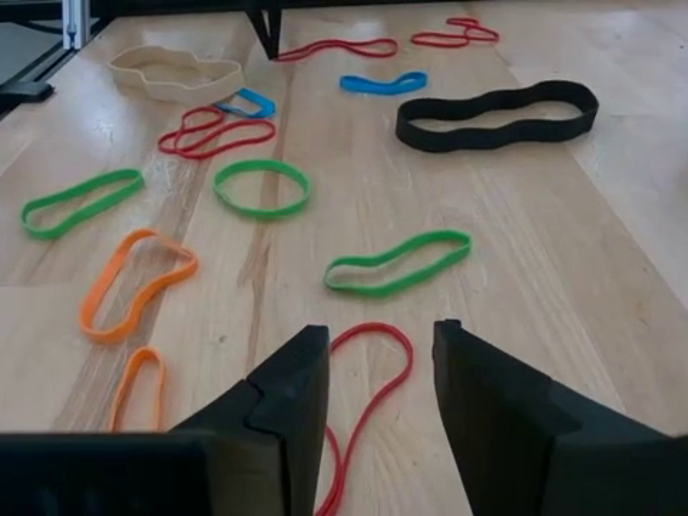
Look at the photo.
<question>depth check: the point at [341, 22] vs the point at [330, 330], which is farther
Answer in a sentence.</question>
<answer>For the point at [341, 22] versus the point at [330, 330], the deeper object is the point at [341, 22].</answer>
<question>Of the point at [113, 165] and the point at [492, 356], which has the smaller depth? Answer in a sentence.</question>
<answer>The point at [113, 165] and the point at [492, 356] differ in depth, and the closer of them is the point at [492, 356].</answer>
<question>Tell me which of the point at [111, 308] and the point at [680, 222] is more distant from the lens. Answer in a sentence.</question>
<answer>Of the point at [111, 308] and the point at [680, 222], the camera is farther from the point at [680, 222].</answer>
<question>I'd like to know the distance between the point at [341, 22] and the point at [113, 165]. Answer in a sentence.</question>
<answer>A straight line from the point at [341, 22] to the point at [113, 165] would be 13 inches long.</answer>
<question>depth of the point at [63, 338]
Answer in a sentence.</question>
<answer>From where the picture was taken, the point at [63, 338] is about 8 inches away.</answer>
